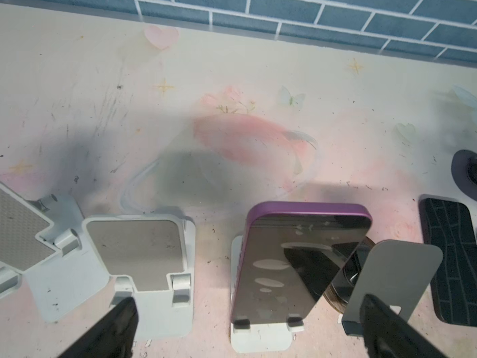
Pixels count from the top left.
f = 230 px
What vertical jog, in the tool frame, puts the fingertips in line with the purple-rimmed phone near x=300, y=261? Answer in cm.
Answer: down by 2.3 centimetres
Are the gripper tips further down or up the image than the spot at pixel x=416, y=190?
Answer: down
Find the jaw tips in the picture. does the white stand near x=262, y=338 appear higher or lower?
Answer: lower
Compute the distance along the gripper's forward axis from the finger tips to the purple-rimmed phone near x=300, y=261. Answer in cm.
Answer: 3.9 centimetres
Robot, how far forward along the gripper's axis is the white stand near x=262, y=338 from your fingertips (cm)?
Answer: 7.6 centimetres
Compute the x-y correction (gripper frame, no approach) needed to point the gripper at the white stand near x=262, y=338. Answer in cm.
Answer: right by 1.5 centimetres / down by 16.7 centimetres
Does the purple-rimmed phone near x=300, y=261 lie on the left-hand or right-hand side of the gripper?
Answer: right
